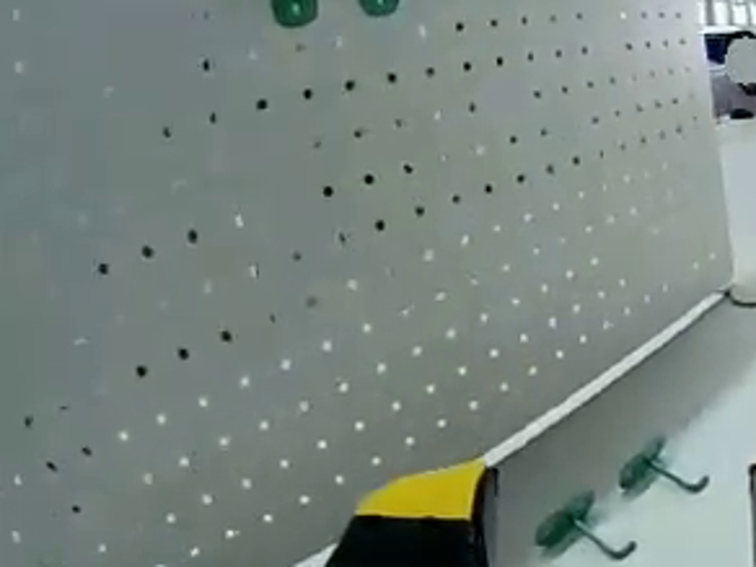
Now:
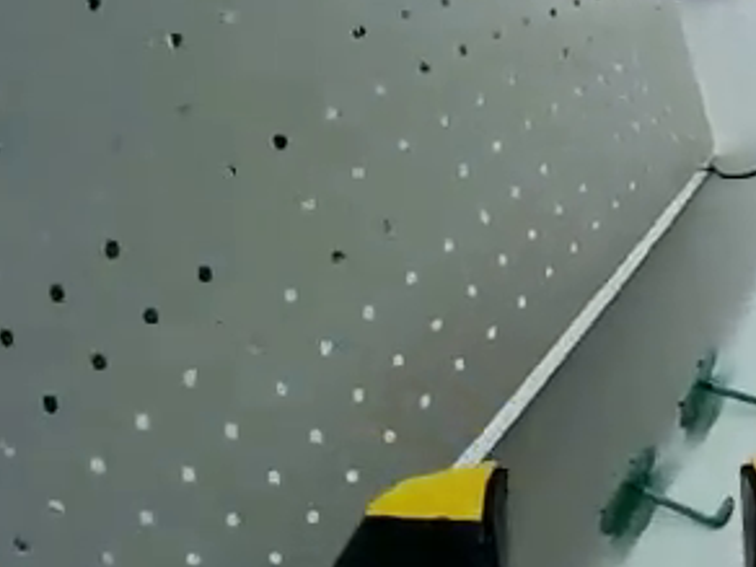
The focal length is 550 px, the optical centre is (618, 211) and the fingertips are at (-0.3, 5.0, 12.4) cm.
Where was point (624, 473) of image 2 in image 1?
[564, 504]
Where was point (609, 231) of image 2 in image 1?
[617, 332]
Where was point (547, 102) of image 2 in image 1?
[583, 224]
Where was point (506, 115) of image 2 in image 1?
[547, 230]
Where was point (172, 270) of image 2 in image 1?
[254, 308]
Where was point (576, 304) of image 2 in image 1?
[573, 384]
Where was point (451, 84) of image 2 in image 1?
[509, 200]
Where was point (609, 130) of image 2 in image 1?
[633, 254]
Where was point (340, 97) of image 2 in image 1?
[424, 198]
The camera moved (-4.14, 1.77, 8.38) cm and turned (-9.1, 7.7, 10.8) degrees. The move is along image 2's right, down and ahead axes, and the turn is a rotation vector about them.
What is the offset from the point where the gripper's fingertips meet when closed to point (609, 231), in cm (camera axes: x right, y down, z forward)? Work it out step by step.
Match in image 1: (617, 332)
Lens distortion: small
Without the rotation = (617, 332) rotated by (9.1, -7.7, -10.8) degrees = (558, 249)
Shift in x = 558 - 609 = -51 px
Pixels from centre = 558 - 618 = -60 px
Depth = (focal length * move right - pixels from centre * move ahead) / shift = (550 * (-4.14) - (-60) * 8.38) / (-51) = (-2277 - (-502.8)) / (-51) = -1774.2 / (-51) = 34.8 cm
Right of the camera = (x - centre x) * depth / focal length = (609 - 618) * 34.8 / 550 = -0.6 cm
Down from the camera = (y - centre y) * depth / focal length = (231 - 211) * 34.8 / 550 = 1.3 cm
From the fingertips = (right, down, depth) - fingertips = (-0.6, 1.3, 34.8) - (-0.3, 5.0, 12.4) = (-0.3, -3.7, 22.4) cm
Between the fingers? no
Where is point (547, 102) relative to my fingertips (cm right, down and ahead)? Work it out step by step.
Match in image 1: (583, 224)
Lens distortion: small
Without the rotation = (583, 224) rotated by (9.1, -7.7, -10.8) degrees = (502, 150)
Shift in y = 150 - 102 = 48 px
Pixels from centre = 150 - 211 = -61 px
Depth = (focal length * move down - pixels from centre * move ahead) / shift = (550 * 1.77 - (-61) * 8.38) / 48 = (973.5 - (-511.18)) / 48 = 1484.68 / 48 = 30.9 cm
Right of the camera ~ -4.1 cm
Down from the camera ~ -6.2 cm
From the fingertips = (right, down, depth) - fingertips = (-4.1, -6.2, 30.9) - (-0.3, 5.0, 12.4) = (-3.8, -11.2, 18.5) cm
Between the fingers? no
